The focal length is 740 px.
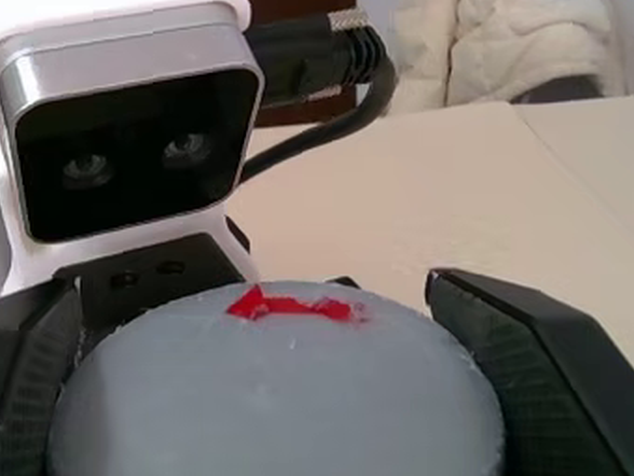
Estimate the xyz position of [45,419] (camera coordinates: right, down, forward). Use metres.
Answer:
(-0.030, 0.020, 0.079)

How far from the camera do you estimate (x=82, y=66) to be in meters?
0.105

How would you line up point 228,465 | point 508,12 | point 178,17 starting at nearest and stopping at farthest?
point 228,465, point 178,17, point 508,12

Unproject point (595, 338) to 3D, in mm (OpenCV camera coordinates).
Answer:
(28, 10, 79)

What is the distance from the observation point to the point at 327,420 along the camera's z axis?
0.246ft

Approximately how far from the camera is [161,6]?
0.113 metres

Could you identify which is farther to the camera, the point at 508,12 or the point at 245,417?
the point at 508,12

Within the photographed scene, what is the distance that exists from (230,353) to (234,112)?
5.4cm

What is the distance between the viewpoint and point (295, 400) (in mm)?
77

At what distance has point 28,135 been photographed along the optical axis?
10.6 centimetres

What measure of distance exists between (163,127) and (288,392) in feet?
0.191

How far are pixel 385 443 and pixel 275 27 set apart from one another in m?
0.094

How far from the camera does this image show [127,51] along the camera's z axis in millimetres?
108

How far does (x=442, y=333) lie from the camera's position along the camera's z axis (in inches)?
3.46

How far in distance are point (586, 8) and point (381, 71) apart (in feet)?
3.080

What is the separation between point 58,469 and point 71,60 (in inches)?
2.37

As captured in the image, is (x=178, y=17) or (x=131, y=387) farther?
(x=178, y=17)

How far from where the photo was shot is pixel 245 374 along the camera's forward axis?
3.16 inches

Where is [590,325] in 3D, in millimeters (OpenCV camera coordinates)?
(28, 9, 82)

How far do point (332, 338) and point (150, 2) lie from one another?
0.202 ft

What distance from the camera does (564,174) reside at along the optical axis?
593 mm

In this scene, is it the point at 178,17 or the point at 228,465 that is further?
the point at 178,17

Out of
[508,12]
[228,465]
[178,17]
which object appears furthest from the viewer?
[508,12]
